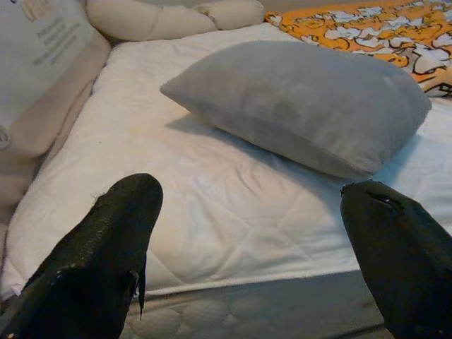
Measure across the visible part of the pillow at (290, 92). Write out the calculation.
Actual size ≈ 35.3 cm
Endpoints: (202, 59), (409, 137)
Size in pixels = √((409 - 202)² + (137 - 59)²) = 221 px
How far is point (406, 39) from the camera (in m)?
0.858
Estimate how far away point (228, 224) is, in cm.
39.6
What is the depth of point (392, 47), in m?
0.842
